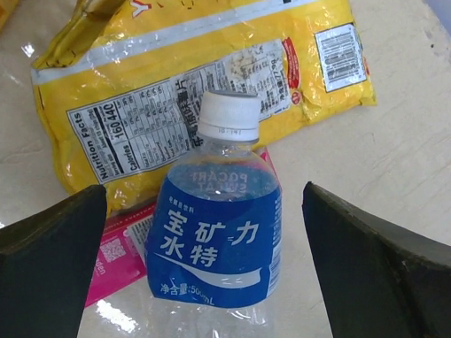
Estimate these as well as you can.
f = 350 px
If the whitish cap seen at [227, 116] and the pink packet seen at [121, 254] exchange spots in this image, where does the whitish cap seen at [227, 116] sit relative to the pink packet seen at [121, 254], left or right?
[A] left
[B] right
[A]
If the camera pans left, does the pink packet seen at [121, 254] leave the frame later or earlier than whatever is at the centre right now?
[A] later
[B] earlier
[A]
